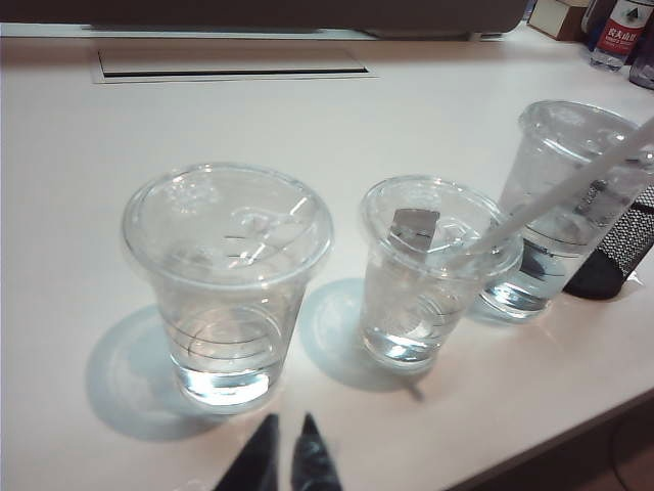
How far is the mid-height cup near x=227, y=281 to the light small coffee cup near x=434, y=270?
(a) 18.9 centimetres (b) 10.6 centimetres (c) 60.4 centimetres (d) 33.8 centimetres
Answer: b
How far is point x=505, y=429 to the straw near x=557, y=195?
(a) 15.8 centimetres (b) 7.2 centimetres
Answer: a
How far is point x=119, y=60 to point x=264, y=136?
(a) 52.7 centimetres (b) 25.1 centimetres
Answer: b
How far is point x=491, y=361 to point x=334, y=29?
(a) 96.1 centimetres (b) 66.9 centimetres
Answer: b
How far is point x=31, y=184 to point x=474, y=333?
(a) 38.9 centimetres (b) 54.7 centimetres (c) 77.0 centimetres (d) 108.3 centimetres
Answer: a
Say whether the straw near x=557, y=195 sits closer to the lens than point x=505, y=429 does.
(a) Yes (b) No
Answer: a
